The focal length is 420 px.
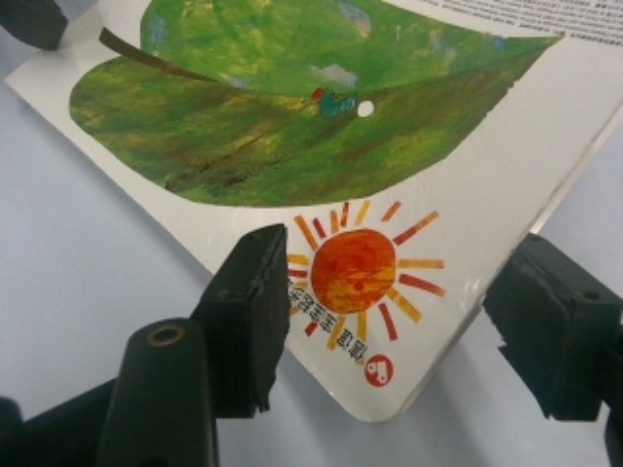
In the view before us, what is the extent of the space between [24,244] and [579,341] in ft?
0.530

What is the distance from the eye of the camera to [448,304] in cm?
8.4

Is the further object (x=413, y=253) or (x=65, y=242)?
(x=65, y=242)

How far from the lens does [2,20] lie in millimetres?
149

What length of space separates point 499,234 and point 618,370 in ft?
0.108

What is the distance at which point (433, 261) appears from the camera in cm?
8.7

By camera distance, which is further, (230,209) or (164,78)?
(164,78)

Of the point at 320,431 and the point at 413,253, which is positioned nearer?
the point at 413,253

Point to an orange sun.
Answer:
(353,269)

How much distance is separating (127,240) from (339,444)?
9.3cm

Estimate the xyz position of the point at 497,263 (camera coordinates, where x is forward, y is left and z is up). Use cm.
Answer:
(8.4, -3.8, -0.6)

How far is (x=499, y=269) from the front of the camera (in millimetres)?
83

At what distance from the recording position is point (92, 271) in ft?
0.464

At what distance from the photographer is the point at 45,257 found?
5.72 inches

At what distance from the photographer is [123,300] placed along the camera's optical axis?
0.447 feet

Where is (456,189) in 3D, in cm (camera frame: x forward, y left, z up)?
(9.1, -3.2, 1.0)

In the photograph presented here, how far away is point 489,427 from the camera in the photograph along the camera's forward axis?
4.38 inches

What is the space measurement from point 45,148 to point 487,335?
16.9cm
